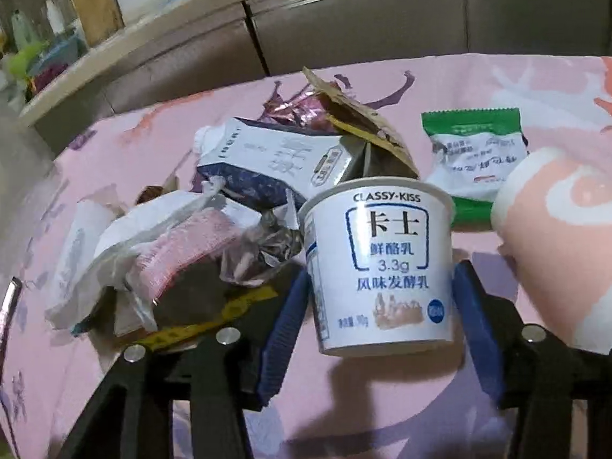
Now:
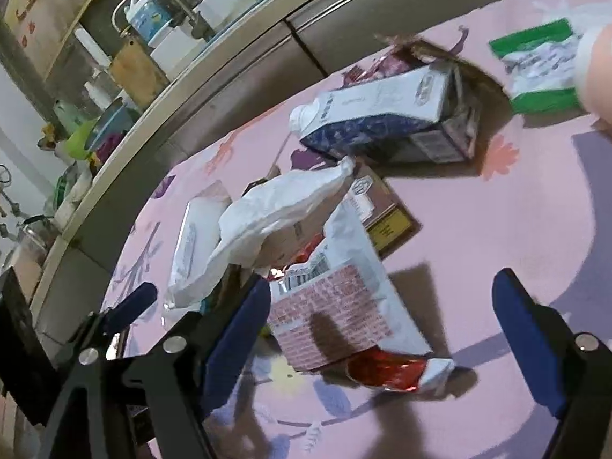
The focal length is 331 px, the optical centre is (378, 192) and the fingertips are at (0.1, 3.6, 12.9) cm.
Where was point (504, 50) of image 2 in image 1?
[436, 128]
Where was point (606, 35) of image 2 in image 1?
[547, 175]
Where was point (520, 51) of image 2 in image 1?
[453, 135]
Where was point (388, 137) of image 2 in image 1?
[275, 205]
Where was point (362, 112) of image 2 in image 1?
[259, 166]
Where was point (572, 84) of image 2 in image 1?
[492, 202]
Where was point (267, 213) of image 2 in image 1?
[140, 241]
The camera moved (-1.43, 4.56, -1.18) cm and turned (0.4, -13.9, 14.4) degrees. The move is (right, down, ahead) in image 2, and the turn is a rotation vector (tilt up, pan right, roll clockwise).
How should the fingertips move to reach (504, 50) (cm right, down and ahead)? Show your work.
In image 1: (436, 128)
Lens distortion: too large to triangulate
Estimated depth ~ 20.4 cm
Right of the camera ~ 8.8 cm
Down from the camera ~ -9.9 cm
Offset = (right, down, depth) - fingertips = (8.8, -9.9, 20.4) - (0.1, 3.6, 12.9) = (8.7, -13.5, 7.5) cm
Between the fingers? no
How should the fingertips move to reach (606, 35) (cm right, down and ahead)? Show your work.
In image 1: (547, 175)
Lens distortion: too large to triangulate
Estimated depth ~ 11.0 cm
Right of the camera ~ 10.3 cm
Down from the camera ~ -7.1 cm
Offset = (right, down, depth) - fingertips = (10.3, -7.1, 11.0) - (0.1, 3.6, 12.9) = (10.2, -10.7, -1.9) cm
Between the fingers? no
